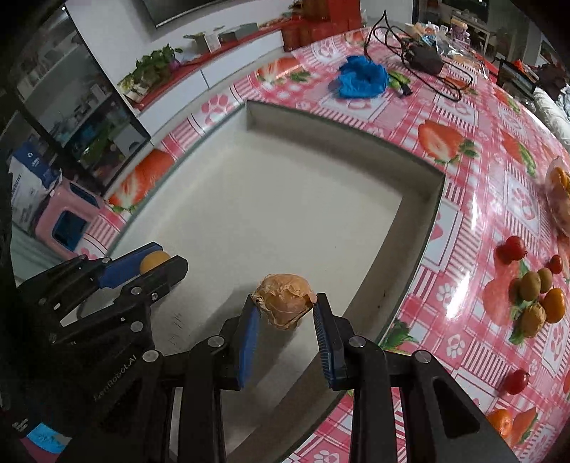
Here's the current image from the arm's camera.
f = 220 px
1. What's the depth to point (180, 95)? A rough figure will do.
approx. 42 in
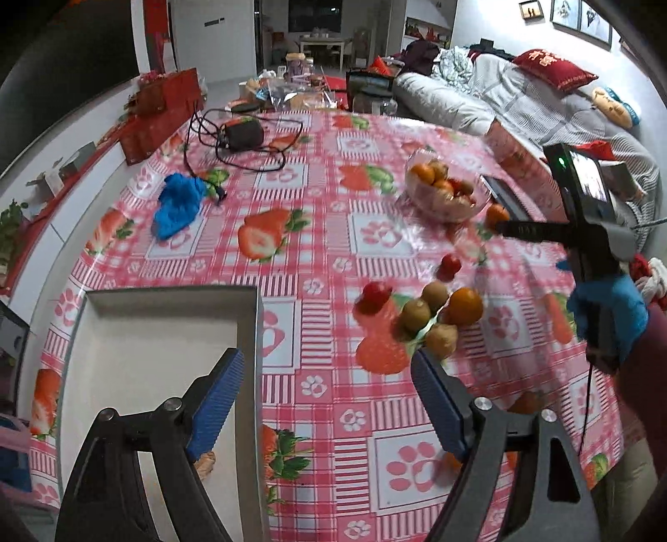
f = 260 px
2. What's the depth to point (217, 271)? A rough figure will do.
approx. 10 in
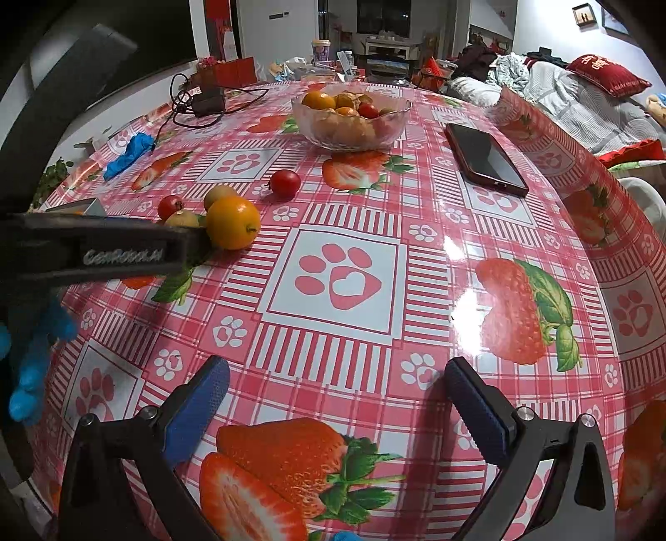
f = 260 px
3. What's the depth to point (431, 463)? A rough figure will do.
approx. 3 in
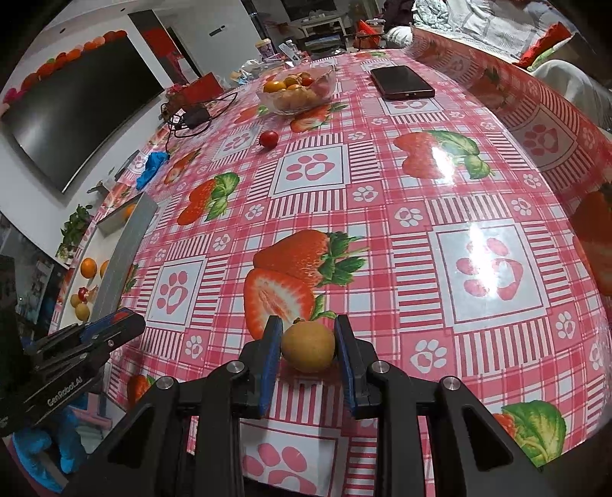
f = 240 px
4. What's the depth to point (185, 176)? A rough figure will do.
approx. 12 in
